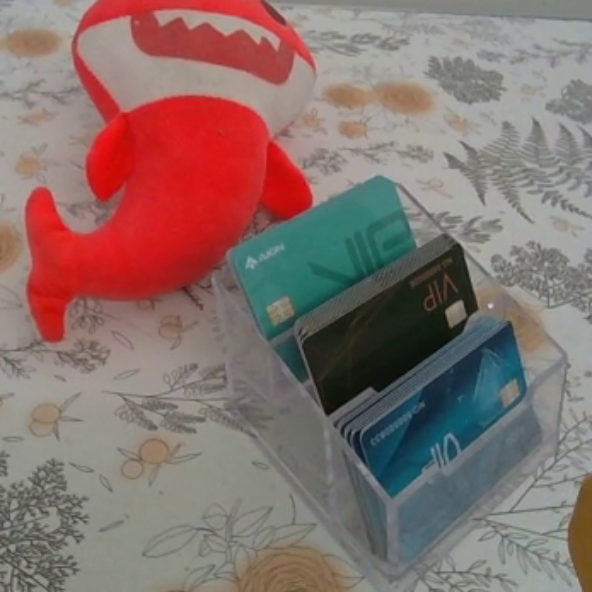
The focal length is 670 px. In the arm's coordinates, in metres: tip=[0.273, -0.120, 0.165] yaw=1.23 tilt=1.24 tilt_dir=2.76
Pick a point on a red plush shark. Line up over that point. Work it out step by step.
Red plush shark: pixel (178, 142)
Going straight down, the gripper lands: below the picture
Error right in the picture ≈ -0.020 m
Error up in the picture ≈ 0.217 m
Picture right, in the arm's axes = (cos(yaw), sin(yaw)) = (cos(1.23), sin(1.23)) = (0.334, 0.942)
Picture up, in the arm's axes = (-sin(yaw), cos(yaw)) = (-0.942, 0.334)
Move = error right · picture right + error up · picture up = -0.020 · (0.334, 0.942) + 0.217 · (-0.942, 0.334) = (-0.211, 0.054) m
Target = tip + move = (0.273, -0.120) + (-0.211, 0.054) = (0.062, -0.066) m
Length of the move = √((-0.211)² + 0.054²) = 0.218 m
Lined up to begin with (within 0.02 m)? 0.218 ≥ 0.02, so no
